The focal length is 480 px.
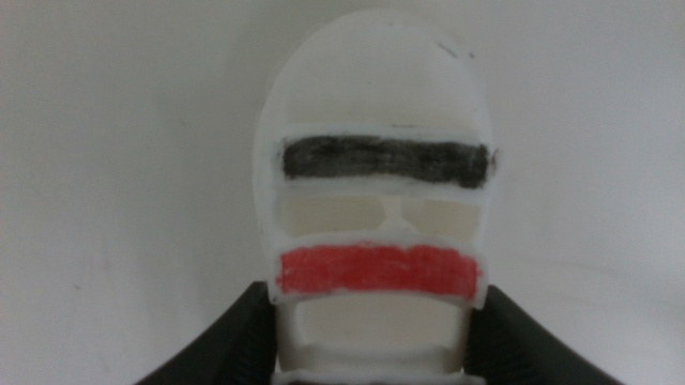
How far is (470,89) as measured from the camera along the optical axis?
0.407 ft

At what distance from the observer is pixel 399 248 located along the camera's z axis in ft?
0.295

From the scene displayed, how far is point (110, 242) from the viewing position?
0.494 feet

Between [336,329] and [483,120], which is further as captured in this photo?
[483,120]

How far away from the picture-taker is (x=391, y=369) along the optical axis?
9.2cm

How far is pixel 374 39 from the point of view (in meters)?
0.098

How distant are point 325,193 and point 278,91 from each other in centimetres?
2.5

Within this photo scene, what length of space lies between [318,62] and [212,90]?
51 millimetres

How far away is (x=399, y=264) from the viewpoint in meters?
0.090

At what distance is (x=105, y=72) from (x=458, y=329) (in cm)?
11.4

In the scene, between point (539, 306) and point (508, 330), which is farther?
point (539, 306)

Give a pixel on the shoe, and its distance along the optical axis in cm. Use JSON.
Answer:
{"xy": [374, 203], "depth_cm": 9.3}

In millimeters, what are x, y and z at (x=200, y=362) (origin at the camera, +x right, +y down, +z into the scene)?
(-23, 28, 79)

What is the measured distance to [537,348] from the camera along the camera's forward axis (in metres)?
0.087

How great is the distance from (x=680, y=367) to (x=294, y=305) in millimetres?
138

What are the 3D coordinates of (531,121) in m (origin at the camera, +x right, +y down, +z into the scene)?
(0.051, -0.019, 0.132)

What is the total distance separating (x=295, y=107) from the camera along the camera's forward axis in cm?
9.5

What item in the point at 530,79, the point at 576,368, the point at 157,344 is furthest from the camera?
the point at 157,344
